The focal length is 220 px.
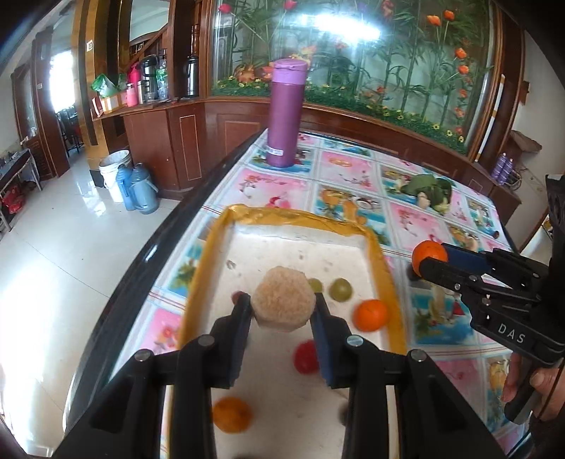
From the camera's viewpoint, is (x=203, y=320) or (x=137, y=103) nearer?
(x=203, y=320)

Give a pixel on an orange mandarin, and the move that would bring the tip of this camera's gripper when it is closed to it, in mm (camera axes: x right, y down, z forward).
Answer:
(428,257), offset (115, -24, 7)

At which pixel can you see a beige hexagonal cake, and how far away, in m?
(284,303), 0.098 m

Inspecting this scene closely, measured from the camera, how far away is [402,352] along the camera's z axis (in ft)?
0.509

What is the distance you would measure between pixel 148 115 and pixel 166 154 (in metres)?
0.309

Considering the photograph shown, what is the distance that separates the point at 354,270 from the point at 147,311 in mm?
244

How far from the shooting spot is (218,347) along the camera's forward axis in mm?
73

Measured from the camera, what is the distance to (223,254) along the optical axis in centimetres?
23.8

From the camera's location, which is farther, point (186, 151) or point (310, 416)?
point (186, 151)

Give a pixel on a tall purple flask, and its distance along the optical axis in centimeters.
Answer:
(285, 113), 34.2 centimeters

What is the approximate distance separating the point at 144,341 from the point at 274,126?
1.282 feet

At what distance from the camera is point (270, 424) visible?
13.5 centimetres

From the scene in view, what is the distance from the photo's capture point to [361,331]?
20.1 centimetres

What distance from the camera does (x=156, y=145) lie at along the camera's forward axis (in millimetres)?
1159

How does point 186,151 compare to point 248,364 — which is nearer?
point 248,364

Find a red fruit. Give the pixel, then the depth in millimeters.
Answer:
(306, 357), 160 millimeters

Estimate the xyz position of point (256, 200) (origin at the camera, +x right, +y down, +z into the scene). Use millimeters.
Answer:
(-36, -68, 338)

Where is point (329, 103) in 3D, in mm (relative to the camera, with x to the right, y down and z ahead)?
(289, -795, 1030)

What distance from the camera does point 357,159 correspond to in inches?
18.52

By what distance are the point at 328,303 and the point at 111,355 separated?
24.2cm

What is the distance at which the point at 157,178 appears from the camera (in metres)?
1.355
